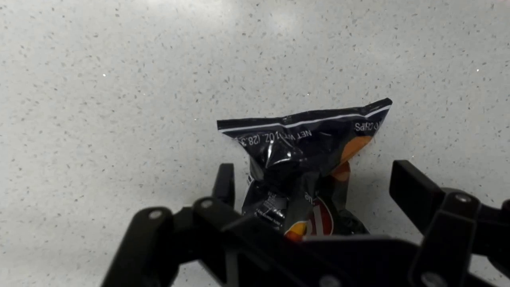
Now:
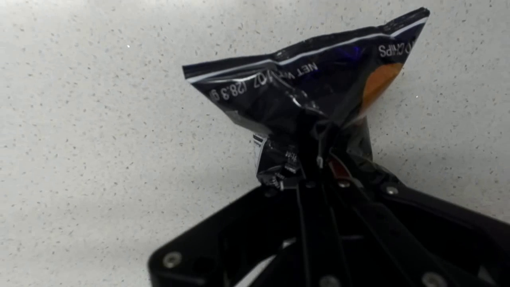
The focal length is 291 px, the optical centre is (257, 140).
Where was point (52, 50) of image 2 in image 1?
[18, 62]
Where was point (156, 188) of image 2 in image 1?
[104, 227]
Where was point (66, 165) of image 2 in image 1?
[7, 186]
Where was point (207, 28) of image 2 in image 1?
[192, 74]
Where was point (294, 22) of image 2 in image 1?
[281, 85]
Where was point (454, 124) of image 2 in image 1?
hidden
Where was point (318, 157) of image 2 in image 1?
moved
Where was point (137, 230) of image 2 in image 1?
[73, 269]
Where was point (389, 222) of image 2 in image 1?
on the gripper
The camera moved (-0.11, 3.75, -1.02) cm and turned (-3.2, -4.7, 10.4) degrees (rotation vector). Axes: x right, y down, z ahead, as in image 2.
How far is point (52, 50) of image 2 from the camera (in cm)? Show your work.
In image 1: (18, 62)
Lens distortion: small
Corrected for the turn = (18, 62) rotated by (3.2, 4.7, -10.4) degrees = (42, 90)
Parallax in y = 90 − 50 = 40 px
Pixels from centre = 90 − 140 = -50 px
Depth = (focal length × move down − pixels from centre × move ahead) ÷ parallax = (291 × 3.75 − (-50) × (-1.02)) ÷ 40 = (1091.25 − 51) ÷ 40 = 1040.25 ÷ 40 = 26.0 cm
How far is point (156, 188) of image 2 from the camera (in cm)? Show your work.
In image 1: (104, 227)
Lens distortion: small
Corrected for the turn = (104, 227) rotated by (3.2, 4.7, -10.4) degrees = (151, 229)
Parallax in y = 229 − 188 = 41 px
Pixels from centre = 229 − 140 = 89 px
Depth = (focal length × move down − pixels from centre × move ahead) ÷ parallax = (291 × 3.75 − 89 × (-1.02)) ÷ 41 = (1091.25 − (-90.78)) ÷ 41 = 1182.03 ÷ 41 = 28.8 cm
